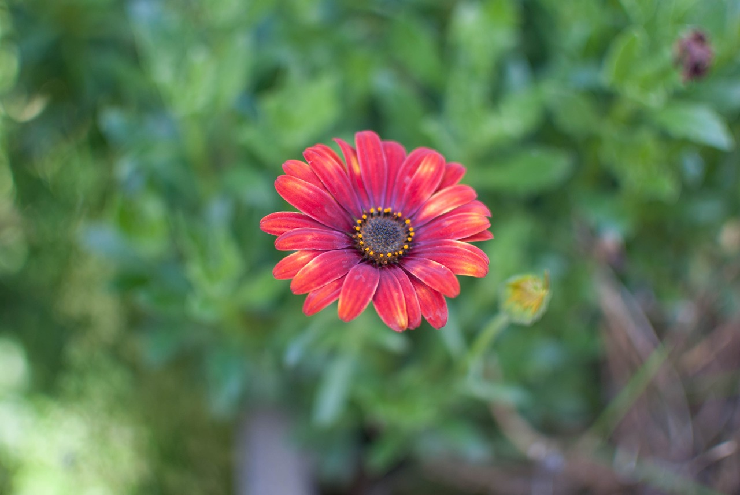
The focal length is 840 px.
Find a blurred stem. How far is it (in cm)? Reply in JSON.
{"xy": [485, 339], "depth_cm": 26.5}
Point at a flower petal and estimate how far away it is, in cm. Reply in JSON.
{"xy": [456, 261], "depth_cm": 20.7}
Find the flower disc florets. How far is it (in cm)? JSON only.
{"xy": [383, 235], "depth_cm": 22.9}
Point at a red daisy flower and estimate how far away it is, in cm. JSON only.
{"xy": [377, 231], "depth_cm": 23.0}
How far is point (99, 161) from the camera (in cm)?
39.8
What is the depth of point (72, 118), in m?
0.39
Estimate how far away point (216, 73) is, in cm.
31.0
